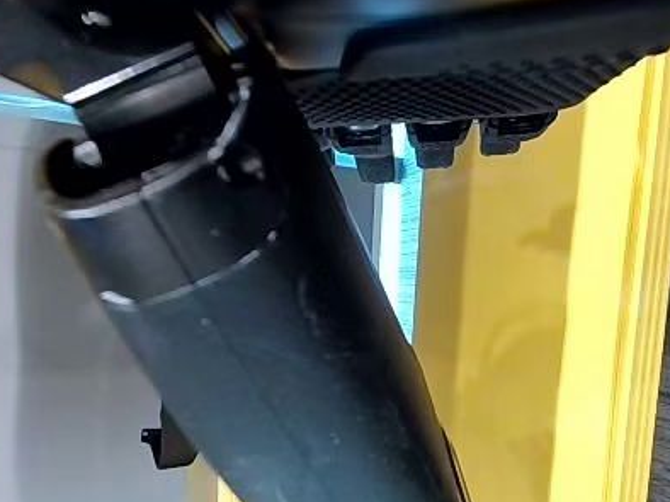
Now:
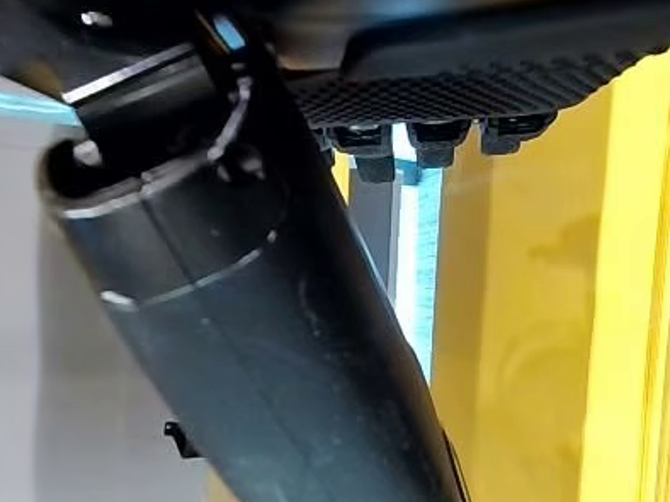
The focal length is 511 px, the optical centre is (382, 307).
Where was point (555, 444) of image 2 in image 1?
[528, 448]
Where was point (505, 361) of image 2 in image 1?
[482, 365]
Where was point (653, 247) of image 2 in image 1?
[623, 260]
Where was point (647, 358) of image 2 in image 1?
[615, 368]
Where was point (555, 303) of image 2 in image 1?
[530, 310]
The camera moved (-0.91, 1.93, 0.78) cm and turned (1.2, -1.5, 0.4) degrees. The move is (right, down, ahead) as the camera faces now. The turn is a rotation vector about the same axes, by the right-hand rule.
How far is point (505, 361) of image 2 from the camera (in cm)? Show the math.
Match in image 1: (482, 365)
Lens distortion: small
With the camera's turn undone = (482, 365) rotated by (-1.2, 1.5, -0.4) degrees = (497, 375)
Disparity in y = 375 - 361 = 14 px
Pixels from centre = 375 - 307 = 68 px
Depth = (focal length · move down - pixels from centre · move ahead) / disparity = (511 · 1.93 - 68 · 0.78) / 14 = (986.23 - 53.04) / 14 = 933.19 / 14 = 66.7 cm
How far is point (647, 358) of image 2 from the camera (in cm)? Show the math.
Match in image 1: (615, 368)
Lens distortion: small
With the camera's turn undone = (615, 368) rotated by (-1.2, 1.5, -0.4) degrees = (632, 378)
Disparity in y = 378 - 358 = 20 px
Pixels from centre = 378 - 307 = 71 px
Depth = (focal length · move down - pixels from centre · move ahead) / disparity = (511 · 1.93 - 71 · 0.78) / 20 = (986.23 - 55.38) / 20 = 930.85 / 20 = 46.5 cm
